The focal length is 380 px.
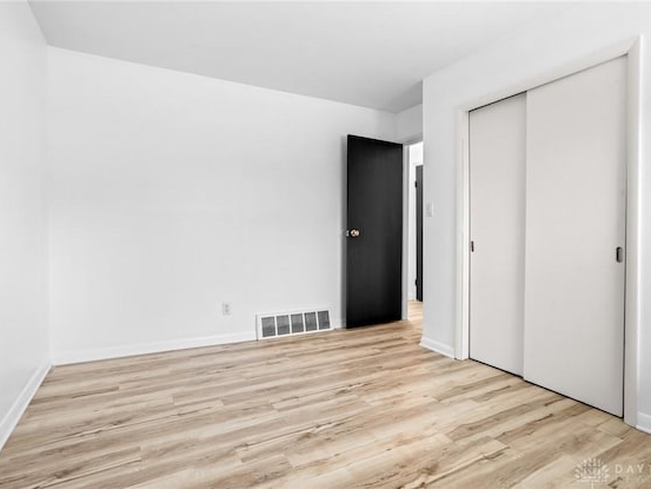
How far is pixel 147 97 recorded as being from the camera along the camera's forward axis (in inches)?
129

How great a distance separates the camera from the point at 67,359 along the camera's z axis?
303cm

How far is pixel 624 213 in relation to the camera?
2.13 meters

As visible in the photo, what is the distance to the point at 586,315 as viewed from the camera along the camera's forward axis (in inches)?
91.3

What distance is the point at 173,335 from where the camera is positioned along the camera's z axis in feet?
11.2

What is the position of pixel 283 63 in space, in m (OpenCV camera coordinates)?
(-0.35, -1.52, 3.21)

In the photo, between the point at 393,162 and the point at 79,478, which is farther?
the point at 393,162

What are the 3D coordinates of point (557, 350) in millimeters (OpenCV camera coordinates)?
(1508, 689, 2475)

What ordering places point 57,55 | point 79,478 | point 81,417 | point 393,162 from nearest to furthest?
point 79,478 < point 81,417 < point 57,55 < point 393,162

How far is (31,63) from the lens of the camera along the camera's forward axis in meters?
2.51

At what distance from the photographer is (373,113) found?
175 inches

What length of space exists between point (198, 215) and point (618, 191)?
313 cm

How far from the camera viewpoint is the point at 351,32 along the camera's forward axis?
270 cm

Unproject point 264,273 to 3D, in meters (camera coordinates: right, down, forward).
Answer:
(-0.61, 0.29, 3.81)

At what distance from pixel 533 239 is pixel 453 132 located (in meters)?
1.12

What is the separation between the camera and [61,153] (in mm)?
3016

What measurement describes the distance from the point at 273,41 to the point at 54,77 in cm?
174

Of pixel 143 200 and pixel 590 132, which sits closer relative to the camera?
pixel 590 132

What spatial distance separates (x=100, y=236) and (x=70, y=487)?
2062mm

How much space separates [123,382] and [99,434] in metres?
0.72

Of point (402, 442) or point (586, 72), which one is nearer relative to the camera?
point (402, 442)

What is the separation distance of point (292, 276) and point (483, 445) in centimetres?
248

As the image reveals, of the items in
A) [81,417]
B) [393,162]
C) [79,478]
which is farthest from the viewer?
[393,162]
